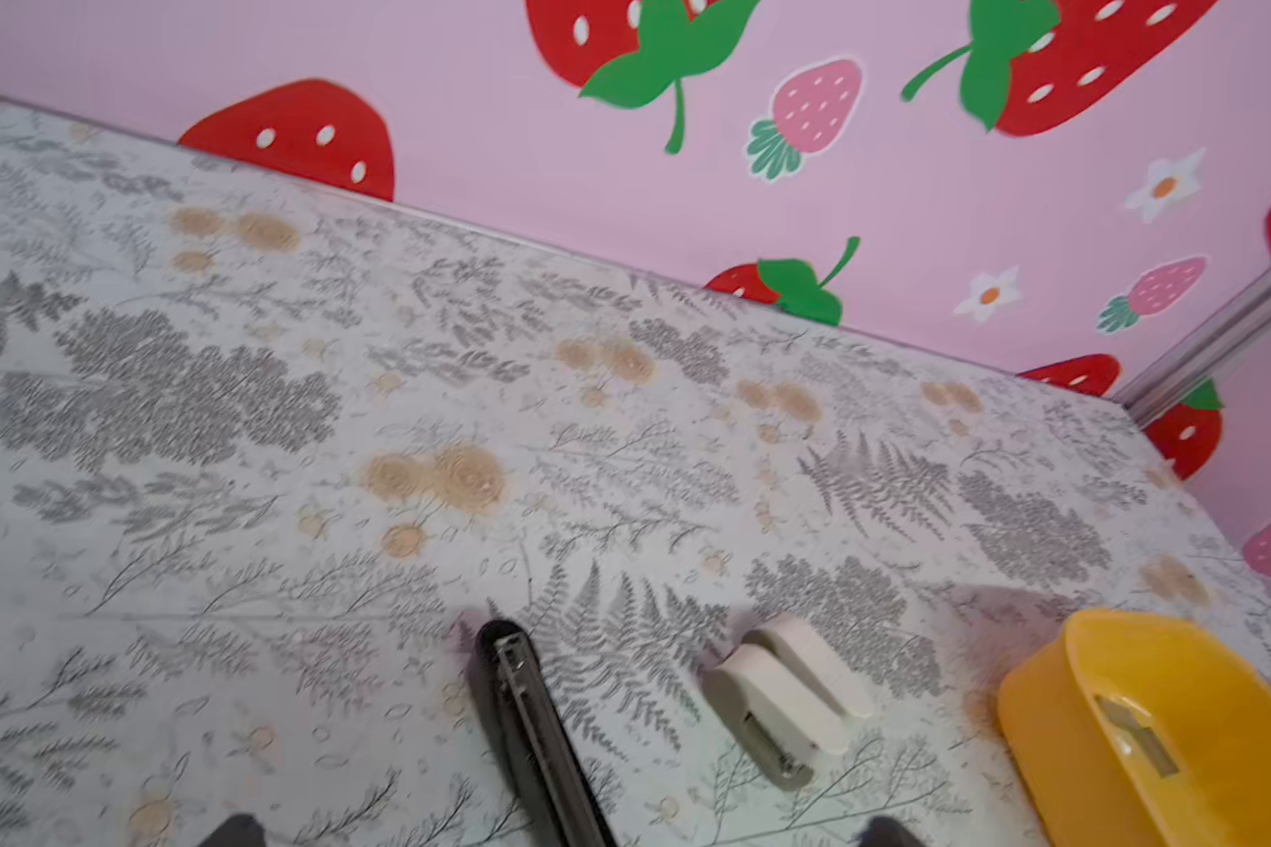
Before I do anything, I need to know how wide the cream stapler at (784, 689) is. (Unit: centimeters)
6.4
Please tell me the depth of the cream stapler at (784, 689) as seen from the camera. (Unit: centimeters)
31.4
